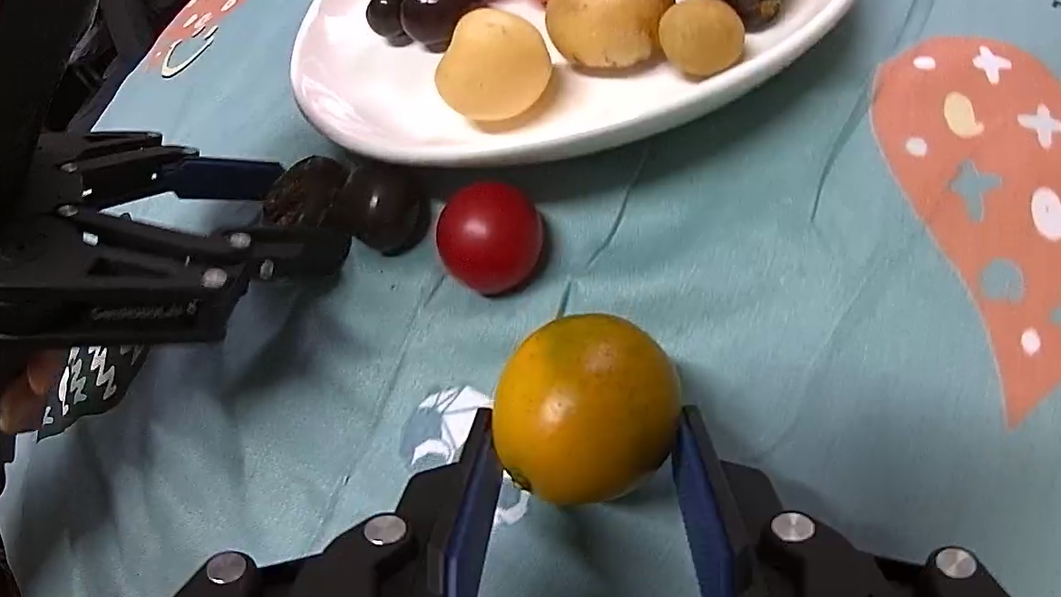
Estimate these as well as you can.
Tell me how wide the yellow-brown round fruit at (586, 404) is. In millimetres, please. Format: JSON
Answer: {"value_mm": 36}
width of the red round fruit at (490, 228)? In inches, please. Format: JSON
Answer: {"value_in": 1.2}
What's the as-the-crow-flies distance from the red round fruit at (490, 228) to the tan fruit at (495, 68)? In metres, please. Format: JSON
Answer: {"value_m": 0.052}
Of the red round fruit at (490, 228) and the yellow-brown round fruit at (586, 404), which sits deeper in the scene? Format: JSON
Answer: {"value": "red round fruit"}
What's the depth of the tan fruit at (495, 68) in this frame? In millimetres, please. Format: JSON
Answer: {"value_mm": 161}
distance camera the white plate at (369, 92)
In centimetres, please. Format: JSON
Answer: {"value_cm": 21.5}
